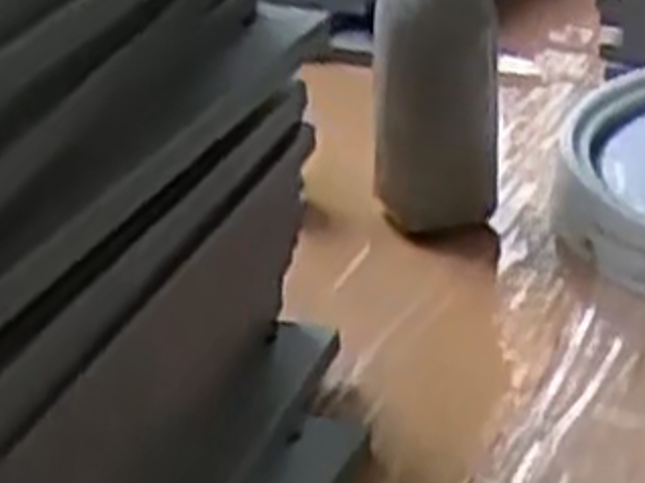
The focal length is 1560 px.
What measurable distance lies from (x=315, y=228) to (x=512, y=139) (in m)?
0.35

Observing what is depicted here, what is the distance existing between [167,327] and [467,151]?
230mm

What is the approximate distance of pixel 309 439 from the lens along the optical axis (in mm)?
651

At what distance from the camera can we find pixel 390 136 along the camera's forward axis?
804 millimetres

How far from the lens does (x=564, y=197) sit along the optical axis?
0.80 m

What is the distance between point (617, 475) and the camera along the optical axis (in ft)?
2.06

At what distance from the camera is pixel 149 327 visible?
2.201 ft

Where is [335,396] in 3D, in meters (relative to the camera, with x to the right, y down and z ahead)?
(0.006, 0.069, 0.698)

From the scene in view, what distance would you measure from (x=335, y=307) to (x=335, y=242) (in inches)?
1.52

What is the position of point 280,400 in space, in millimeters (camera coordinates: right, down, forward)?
(-18, 70, 689)

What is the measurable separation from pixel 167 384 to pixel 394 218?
20.6 centimetres

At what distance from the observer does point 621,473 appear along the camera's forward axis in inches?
24.71

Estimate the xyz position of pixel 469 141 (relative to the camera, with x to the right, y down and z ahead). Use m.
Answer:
(0.078, -0.054, 0.827)

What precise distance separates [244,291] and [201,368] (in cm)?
4.2

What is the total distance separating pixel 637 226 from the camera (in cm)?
77.3

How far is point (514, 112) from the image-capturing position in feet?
3.68

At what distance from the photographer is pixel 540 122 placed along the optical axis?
1.13 m
